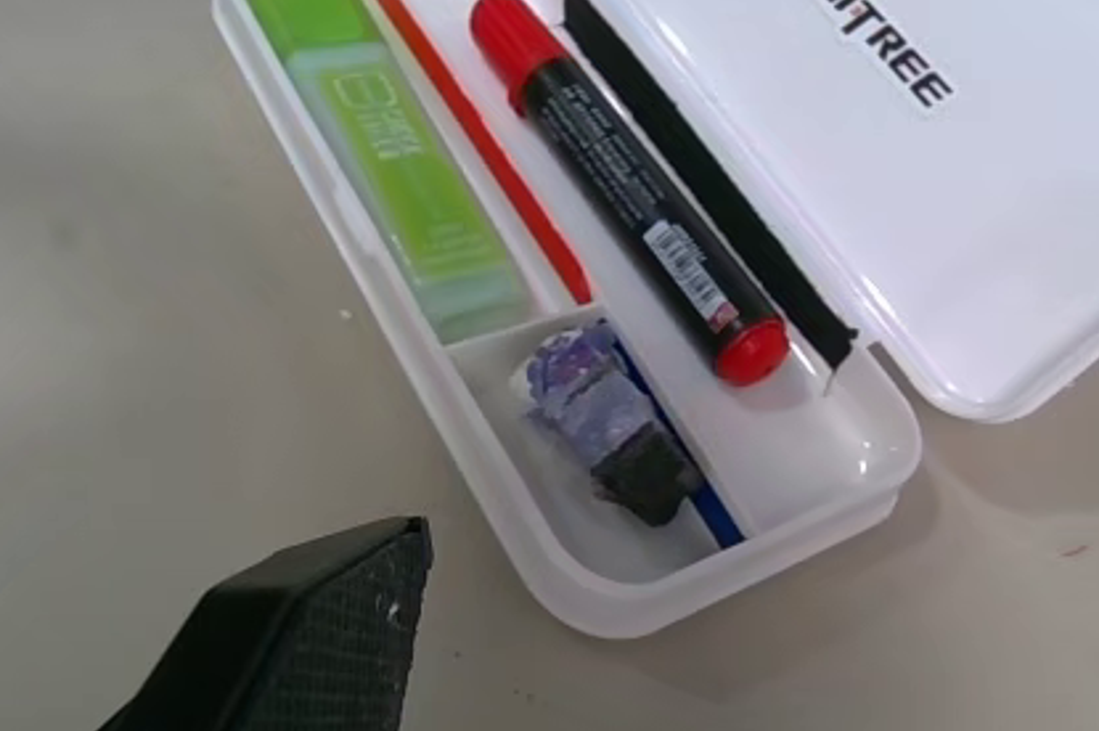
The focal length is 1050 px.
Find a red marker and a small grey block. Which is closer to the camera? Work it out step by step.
Red marker: pixel (634, 186), depth ≈ 23.7 cm
Small grey block: pixel (605, 411), depth ≈ 19.7 cm
Comparison: 19.7 < 23.7
Closer: small grey block
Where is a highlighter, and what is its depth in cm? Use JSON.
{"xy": [380, 104], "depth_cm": 22.2}
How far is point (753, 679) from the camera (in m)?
0.206
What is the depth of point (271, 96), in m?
0.224
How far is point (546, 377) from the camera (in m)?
0.201
